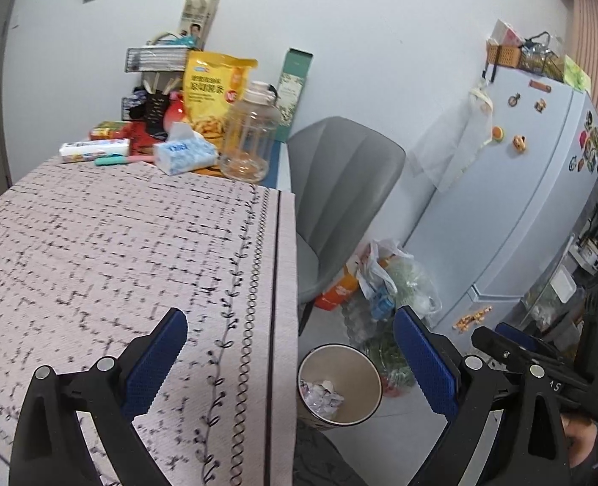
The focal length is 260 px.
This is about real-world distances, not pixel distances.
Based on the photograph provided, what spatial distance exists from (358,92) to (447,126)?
419 millimetres

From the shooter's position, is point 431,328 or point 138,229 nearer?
point 138,229

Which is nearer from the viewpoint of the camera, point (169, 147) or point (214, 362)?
point (214, 362)

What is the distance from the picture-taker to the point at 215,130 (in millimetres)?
653

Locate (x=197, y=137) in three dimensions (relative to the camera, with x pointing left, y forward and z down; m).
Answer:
(0.241, 0.555, -0.253)

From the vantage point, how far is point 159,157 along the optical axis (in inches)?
19.90

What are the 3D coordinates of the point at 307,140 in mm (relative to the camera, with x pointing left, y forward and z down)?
(-32, 906, -377)

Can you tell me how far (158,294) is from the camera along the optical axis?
292 millimetres

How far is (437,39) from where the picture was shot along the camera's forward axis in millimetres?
690

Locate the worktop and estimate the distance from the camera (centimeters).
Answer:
[99, 254], 29.8 centimeters

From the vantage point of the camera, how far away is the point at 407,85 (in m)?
0.831

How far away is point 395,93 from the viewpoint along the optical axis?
2.810 feet

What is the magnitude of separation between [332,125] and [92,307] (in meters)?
0.900

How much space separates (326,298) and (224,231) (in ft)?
3.036

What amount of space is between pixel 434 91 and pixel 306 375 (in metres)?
1.180

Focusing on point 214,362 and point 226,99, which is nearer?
point 214,362

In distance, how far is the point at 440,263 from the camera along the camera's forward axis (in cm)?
101.5

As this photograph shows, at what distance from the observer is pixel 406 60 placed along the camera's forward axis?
76.6 centimetres
